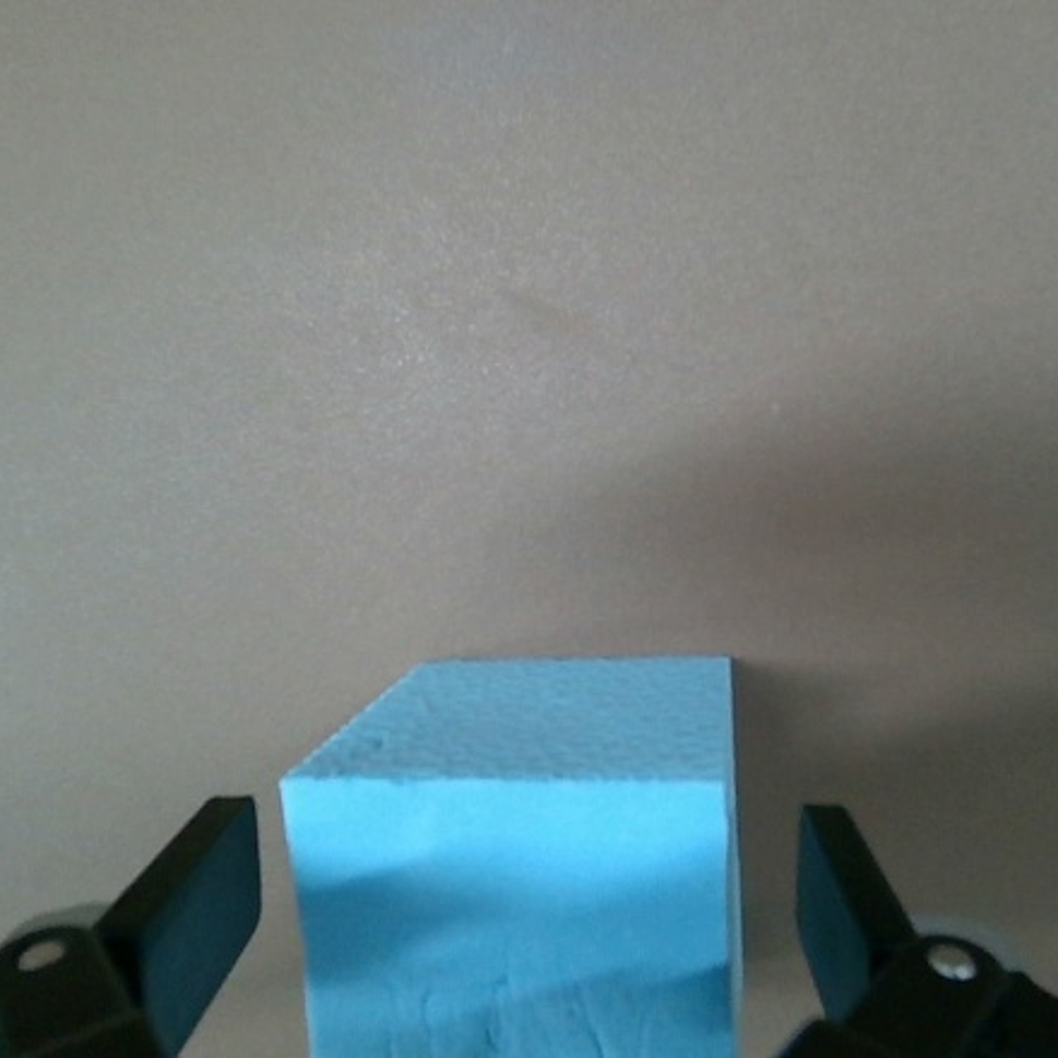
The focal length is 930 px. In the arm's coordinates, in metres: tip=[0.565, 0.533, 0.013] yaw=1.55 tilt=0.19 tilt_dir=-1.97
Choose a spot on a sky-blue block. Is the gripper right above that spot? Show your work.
Sky-blue block: at (513, 830)
Going straight down, the gripper lands at: (536, 823)
Offset right in the image ≈ 0.008 m (measured in the arm's xy plane; from this camera angle, the point appears left of the landing spot)
Offset up in the image ≈ 0.018 m
Image right, in the arm's axes = (cos(yaw), sin(yaw)) = (cos(1.55), sin(1.55)) = (0.021, 1.000)
Image up, in the arm's axes = (-sin(yaw), cos(yaw)) = (-1.000, 0.021)
Move = offset right × image right + offset up × image up = 0.008 × (0.021, 1.000) + 0.018 × (-1.000, 0.021) = (-0.018, 0.008) m
New position = tip + move = (0.565, 0.533) + (-0.018, 0.008) = (0.547, 0.541) m
Distance to move = √((-0.018)² + 0.008²) = 0.01970 m
Lined up (within 0.02 m)? 0.01970 < 0.02, so yes
